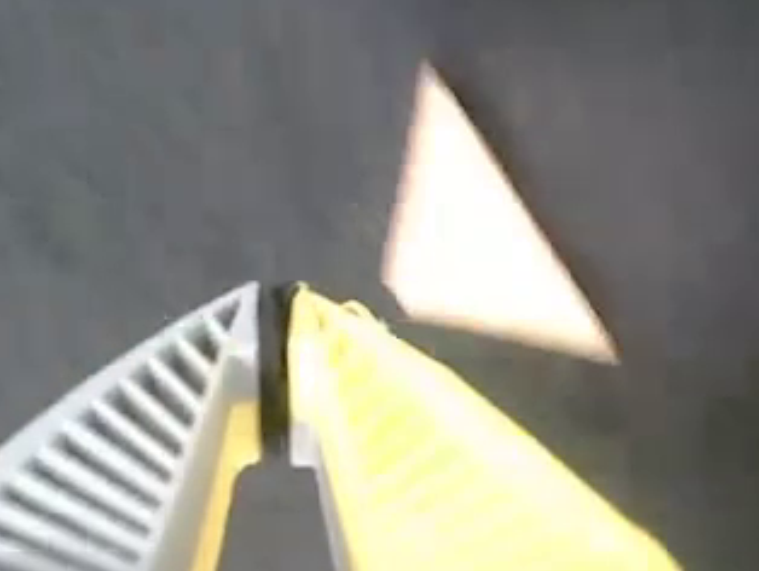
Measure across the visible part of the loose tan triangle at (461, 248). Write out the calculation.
True size ≈ 2.5 cm
Endpoints: (392, 293), (525, 208)
Apparent size = √((525 - 392)² + (293 - 208)²) = 158 px
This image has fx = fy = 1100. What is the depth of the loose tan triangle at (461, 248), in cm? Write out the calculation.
Distance from the camera = focal length × true size / apparent size = 1100 × 2.5 / 158 = 17.4 cm
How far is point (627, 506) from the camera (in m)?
0.181
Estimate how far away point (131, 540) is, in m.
0.088
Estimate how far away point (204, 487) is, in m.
0.104
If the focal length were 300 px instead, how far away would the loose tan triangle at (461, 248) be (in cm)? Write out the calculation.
Distance from the camera = focal length × true size / apparent size = 300 × 2.5 / 158 = 4.7 cm
